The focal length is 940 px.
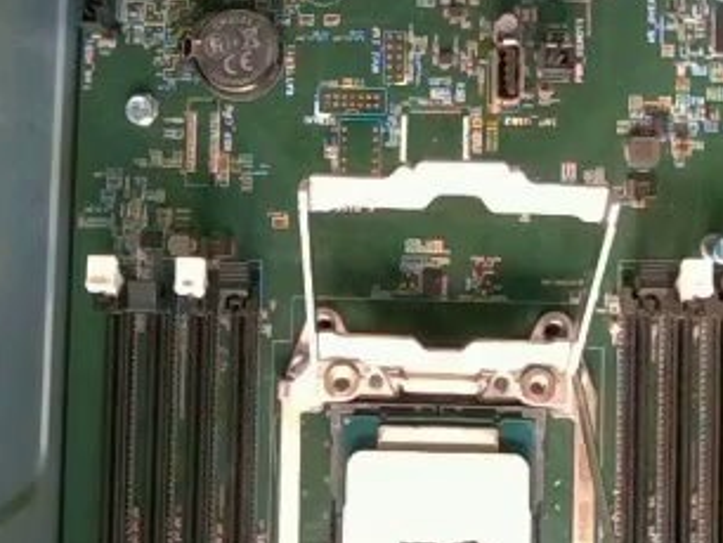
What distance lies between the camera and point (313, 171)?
9.00 inches

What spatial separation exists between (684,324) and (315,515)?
99 mm

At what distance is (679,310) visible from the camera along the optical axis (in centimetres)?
21.6

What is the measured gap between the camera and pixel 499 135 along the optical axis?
22.6 cm

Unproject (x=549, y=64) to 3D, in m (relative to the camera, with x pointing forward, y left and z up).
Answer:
(0.221, -0.045, 0.050)

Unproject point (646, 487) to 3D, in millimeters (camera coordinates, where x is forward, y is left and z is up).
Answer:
(225, -68, -51)

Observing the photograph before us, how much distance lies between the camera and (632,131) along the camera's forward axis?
0.224 metres

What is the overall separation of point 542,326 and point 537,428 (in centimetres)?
2.4

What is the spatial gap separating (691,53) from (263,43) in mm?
105

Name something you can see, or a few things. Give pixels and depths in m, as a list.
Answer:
- cpu cover (461,187): 0.174 m

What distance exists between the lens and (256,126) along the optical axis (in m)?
0.230

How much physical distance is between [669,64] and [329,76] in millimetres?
84

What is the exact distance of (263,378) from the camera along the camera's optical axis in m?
0.231

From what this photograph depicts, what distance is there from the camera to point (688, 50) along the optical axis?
22.3 cm

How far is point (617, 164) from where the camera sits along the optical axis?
22.5cm
